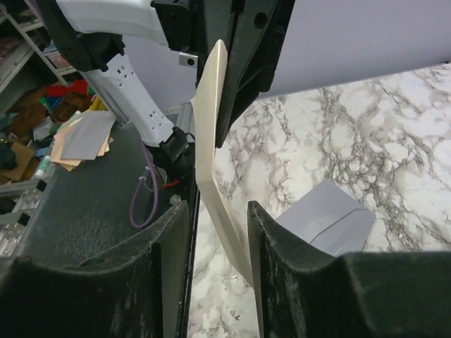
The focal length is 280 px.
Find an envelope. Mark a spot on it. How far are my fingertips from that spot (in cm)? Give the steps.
Where the fingertips would meet: pixel (216, 207), depth ≈ 14.9 cm
Envelope: pixel (328, 218), depth ≈ 55.3 cm
Forward = object depth - fingertip depth = 55.3 - 14.9 = 40.4 cm
Right of the fingertips ≈ 20.7 cm
Down from the fingertips ≈ 7.6 cm
Straight-line distance = √(forward² + right² + down²) = √(40.4² + 20.7² + 7.6²) = 46.0 cm
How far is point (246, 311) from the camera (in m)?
0.493
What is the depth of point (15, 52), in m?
2.220
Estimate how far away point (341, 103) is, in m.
0.738
